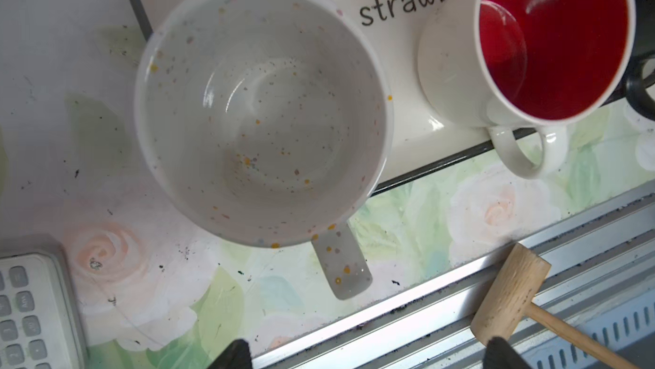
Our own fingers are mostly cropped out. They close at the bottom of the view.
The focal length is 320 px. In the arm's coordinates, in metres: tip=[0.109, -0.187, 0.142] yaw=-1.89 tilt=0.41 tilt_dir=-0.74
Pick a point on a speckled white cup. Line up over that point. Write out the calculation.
Speckled white cup: at (266, 113)
Spot straight below the gripper: (349, 296)
Offset right in the image ≈ -0.041 m
Offset up in the image ≈ 0.079 m
Image right, in the arm's axes = (cos(yaw), sin(yaw)) = (cos(-1.89), sin(-1.89)) = (-0.314, -0.949)
Image up, in the arm's axes = (-sin(yaw), cos(yaw)) = (0.949, -0.314)
Move = offset right × image right + offset up × image up = -0.041 × (-0.314, -0.949) + 0.079 × (0.949, -0.314) = (0.088, 0.014) m
New position = tip + move = (0.109, -0.187) + (0.088, 0.014) = (0.197, -0.173) m
Distance to move = √(0.088² + 0.014²) = 0.089 m
Lined up to begin with (within 0.02 m)? 0.089 ≥ 0.02, so no
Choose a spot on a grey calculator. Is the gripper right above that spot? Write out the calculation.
Grey calculator: at (4, 330)
Spot straight below the gripper: (349, 296)
Offset right in the image ≈ -0.187 m
Offset up in the image ≈ -0.037 m
Image right, in the arm's axes = (cos(yaw), sin(yaw)) = (cos(-1.89), sin(-1.89)) = (-0.314, -0.949)
Image up, in the arm's axes = (-sin(yaw), cos(yaw)) = (0.949, -0.314)
Move = offset right × image right + offset up × image up = -0.187 × (-0.314, -0.949) + (-0.037) × (0.949, -0.314) = (0.024, 0.189) m
New position = tip + move = (0.109, -0.187) + (0.024, 0.189) = (0.133, 0.002) m
Distance to move = √(0.024² + 0.189²) = 0.191 m
Lined up (within 0.02 m)? 0.191 ≥ 0.02, so no
